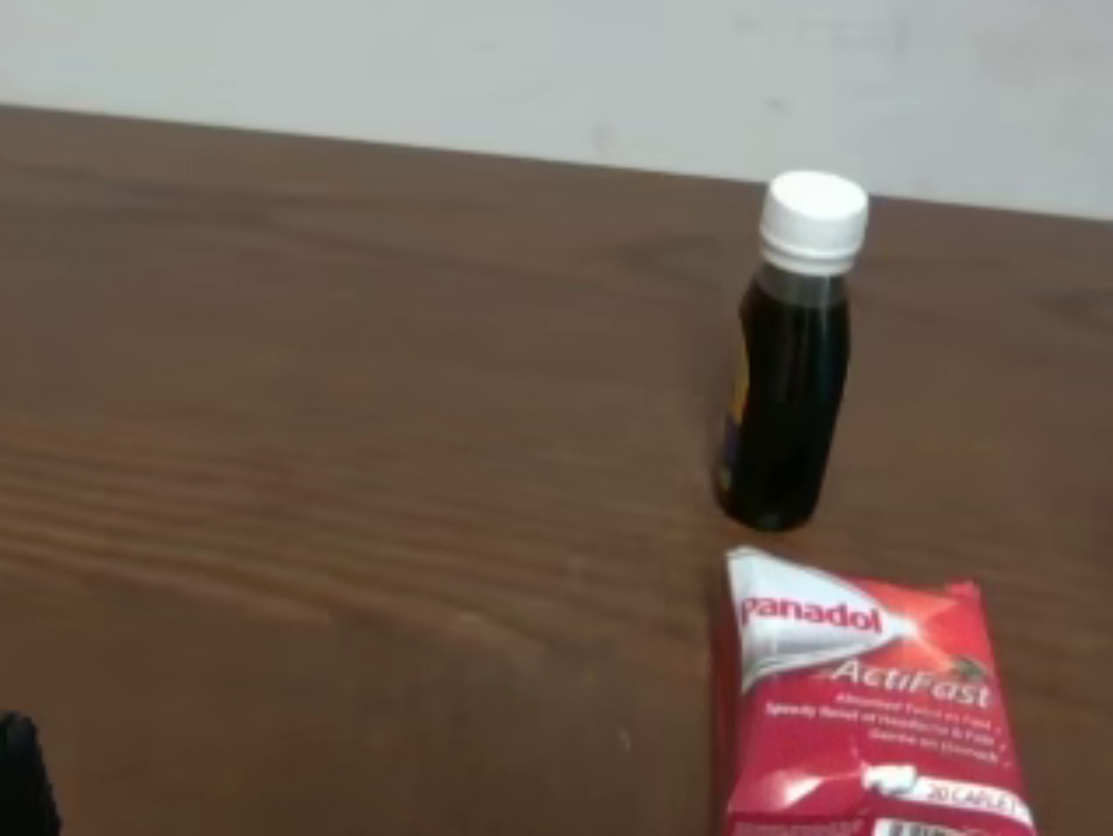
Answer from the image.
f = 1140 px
Panning which way, left or right, would be sensible if you want the white cap at (x=813, y=204) centred in the shot?
A: right B: left
-> A
If this photo were rotated a quarter turn anticlockwise, which part would the bottle at (x=789, y=376) end up in, bottom or top?
A: top B: bottom
-> A
